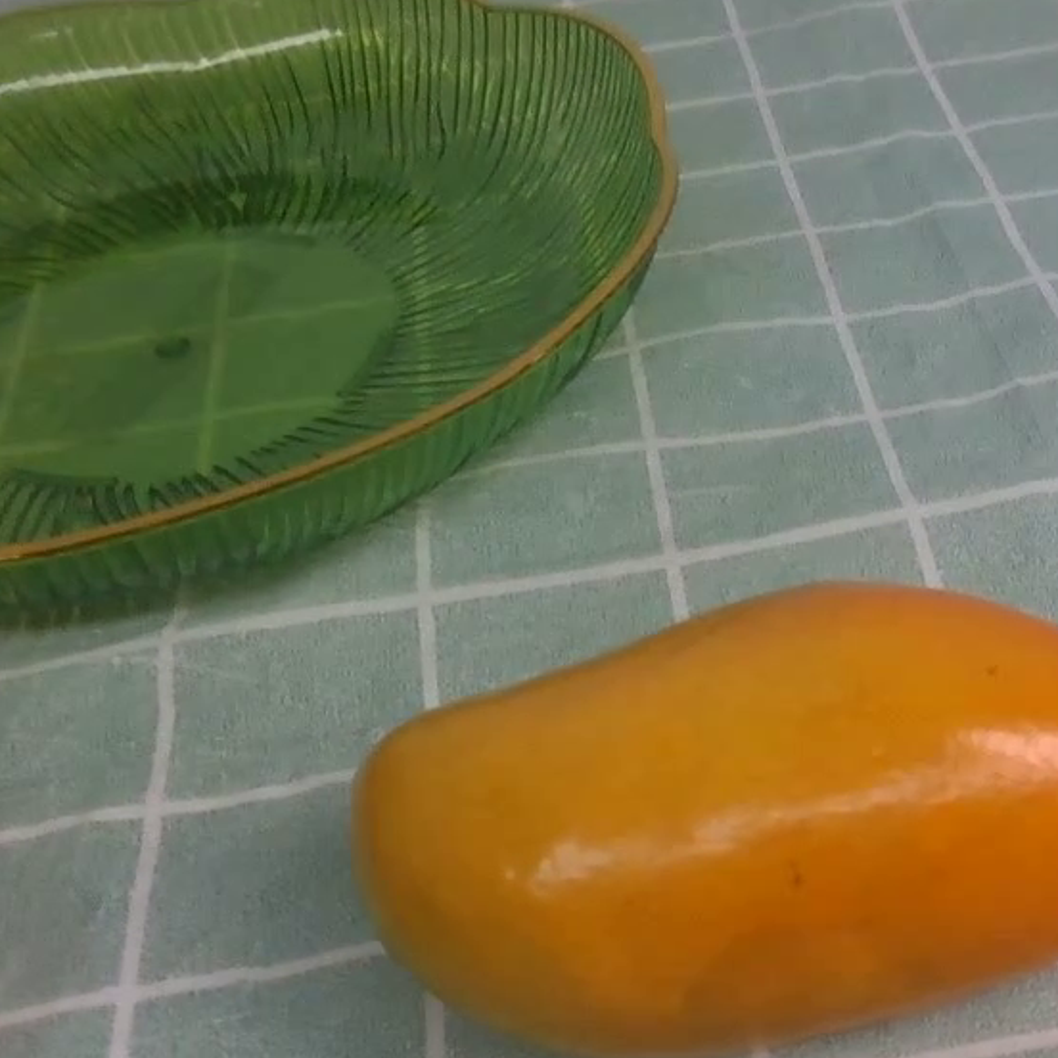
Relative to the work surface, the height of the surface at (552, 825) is 45 millimeters.
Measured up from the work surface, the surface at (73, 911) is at 0 millimeters.
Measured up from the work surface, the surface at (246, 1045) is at 0 millimeters.
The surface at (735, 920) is 35 millimeters above the work surface.
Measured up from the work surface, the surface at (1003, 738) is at 46 millimeters.
